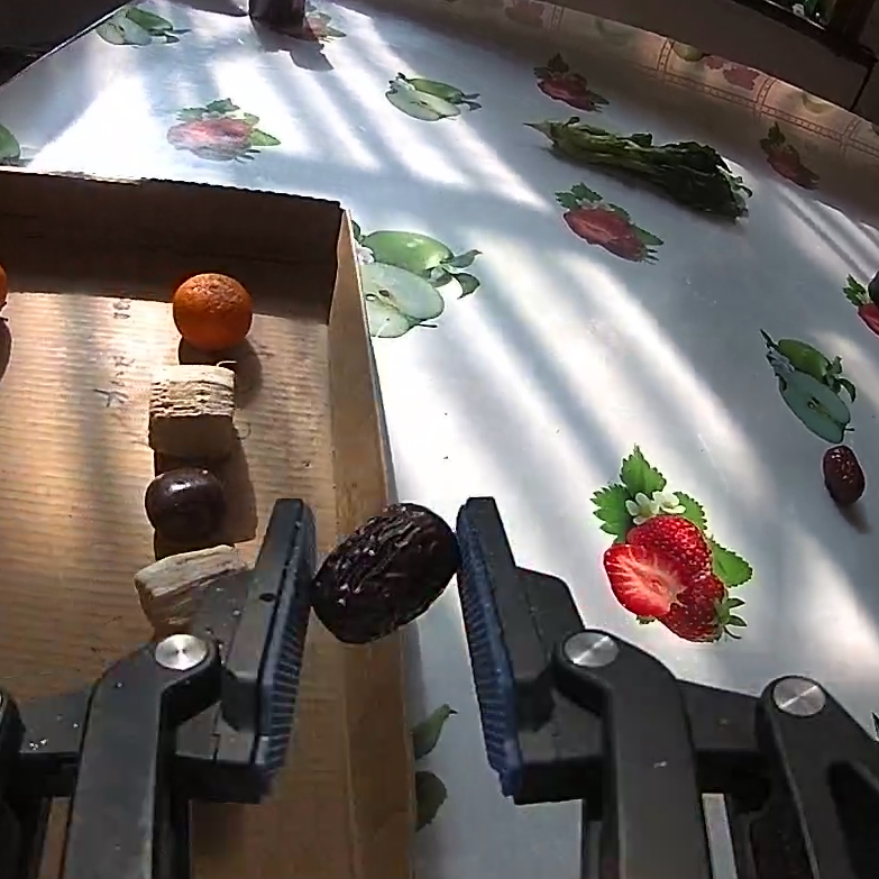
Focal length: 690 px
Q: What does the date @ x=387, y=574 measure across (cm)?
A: 1.8 cm
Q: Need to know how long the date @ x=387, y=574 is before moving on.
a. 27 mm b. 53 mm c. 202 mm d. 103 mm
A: a.
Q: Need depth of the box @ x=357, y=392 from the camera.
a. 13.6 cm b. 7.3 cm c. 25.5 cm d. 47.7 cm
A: c.
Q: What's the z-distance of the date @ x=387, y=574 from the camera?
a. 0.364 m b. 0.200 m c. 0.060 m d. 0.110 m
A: d.
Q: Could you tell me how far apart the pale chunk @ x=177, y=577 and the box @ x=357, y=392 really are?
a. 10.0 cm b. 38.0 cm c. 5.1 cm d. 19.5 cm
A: a.
